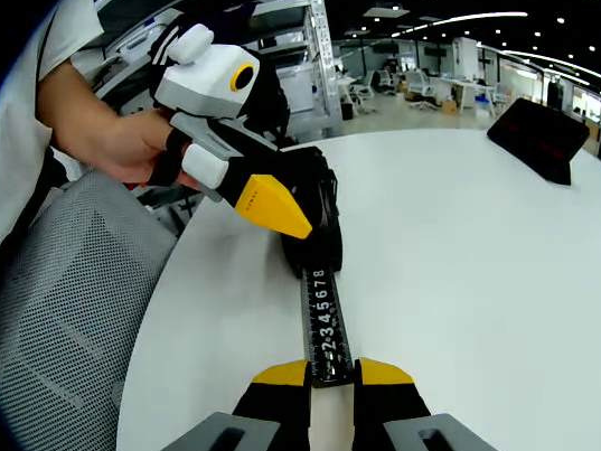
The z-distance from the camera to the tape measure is 5 in.
